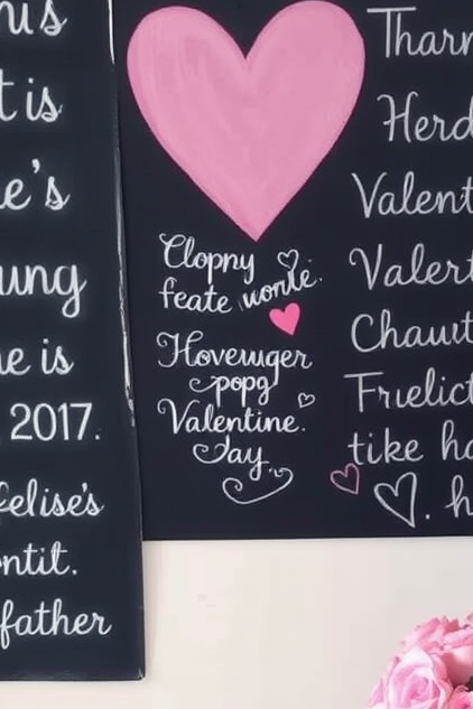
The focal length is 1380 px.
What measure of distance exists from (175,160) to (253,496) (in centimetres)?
52

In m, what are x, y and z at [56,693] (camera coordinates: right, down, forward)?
(-0.29, 0.54, 2.17)

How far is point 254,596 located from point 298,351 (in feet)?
1.29

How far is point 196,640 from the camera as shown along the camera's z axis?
7.13 feet

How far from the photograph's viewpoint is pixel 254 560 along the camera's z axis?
7.10 feet

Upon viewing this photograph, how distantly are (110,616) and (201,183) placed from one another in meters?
0.68

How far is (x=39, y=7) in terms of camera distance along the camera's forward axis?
6.85ft

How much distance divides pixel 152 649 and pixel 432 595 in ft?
1.49

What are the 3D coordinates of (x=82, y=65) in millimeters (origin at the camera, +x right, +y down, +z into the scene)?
(-225, -417, 2092)

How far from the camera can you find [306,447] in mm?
2151

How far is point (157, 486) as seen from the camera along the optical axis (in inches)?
84.6

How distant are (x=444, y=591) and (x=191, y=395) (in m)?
0.51

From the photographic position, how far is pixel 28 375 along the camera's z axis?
2124 millimetres

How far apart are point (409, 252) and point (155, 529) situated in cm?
58

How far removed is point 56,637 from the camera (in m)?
2.15

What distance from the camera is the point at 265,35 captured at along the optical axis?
2091 millimetres

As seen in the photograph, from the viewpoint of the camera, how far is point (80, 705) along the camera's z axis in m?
2.18

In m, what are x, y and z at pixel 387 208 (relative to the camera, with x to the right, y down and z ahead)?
(0.23, -0.22, 2.13)
